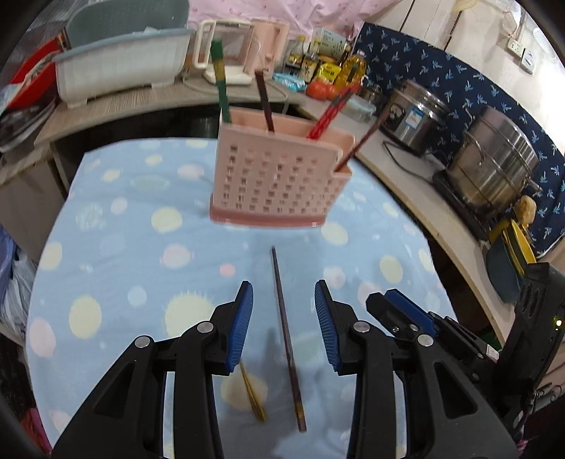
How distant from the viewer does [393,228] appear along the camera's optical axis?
41.5cm

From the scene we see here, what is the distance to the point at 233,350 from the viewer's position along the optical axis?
73 mm

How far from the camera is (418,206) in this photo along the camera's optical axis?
0.459m

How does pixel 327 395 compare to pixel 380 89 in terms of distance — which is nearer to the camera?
pixel 327 395

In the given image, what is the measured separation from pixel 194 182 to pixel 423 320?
361 millimetres

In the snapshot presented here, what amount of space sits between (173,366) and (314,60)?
1.137 m

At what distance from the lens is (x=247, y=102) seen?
0.541 m

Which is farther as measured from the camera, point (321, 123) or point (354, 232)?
point (354, 232)

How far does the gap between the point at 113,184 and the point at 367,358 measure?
40.5 centimetres

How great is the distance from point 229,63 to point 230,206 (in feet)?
1.817

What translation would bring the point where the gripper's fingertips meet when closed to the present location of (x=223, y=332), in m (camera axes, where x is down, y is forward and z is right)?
(0.006, -0.053, -0.023)

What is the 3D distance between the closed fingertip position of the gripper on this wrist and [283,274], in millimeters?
150

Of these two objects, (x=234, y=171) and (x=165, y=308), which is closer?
(x=165, y=308)

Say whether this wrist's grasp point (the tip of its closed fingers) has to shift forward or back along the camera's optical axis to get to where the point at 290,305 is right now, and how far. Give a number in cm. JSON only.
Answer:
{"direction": "forward", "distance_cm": 12.2}

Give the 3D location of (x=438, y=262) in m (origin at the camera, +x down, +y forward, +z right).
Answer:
(0.096, 0.504, 0.445)

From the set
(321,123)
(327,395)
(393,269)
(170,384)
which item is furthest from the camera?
(393,269)

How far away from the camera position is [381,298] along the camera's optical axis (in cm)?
15.1

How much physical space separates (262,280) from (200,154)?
279mm

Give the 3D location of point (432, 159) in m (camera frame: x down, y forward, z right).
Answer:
(-0.337, 0.828, 0.722)

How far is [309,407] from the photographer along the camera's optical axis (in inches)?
6.94

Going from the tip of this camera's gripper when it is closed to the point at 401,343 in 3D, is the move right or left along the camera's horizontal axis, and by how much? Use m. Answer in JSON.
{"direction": "right", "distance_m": 0.049}

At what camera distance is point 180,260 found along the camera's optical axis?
0.810ft

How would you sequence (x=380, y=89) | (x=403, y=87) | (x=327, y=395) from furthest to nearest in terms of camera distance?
1. (x=380, y=89)
2. (x=403, y=87)
3. (x=327, y=395)

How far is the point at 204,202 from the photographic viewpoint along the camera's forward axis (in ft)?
1.036

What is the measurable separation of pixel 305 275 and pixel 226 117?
21.7 cm

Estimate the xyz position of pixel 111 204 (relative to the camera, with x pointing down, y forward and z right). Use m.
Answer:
(-0.038, 0.257, -0.264)

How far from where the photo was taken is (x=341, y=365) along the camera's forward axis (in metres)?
0.064
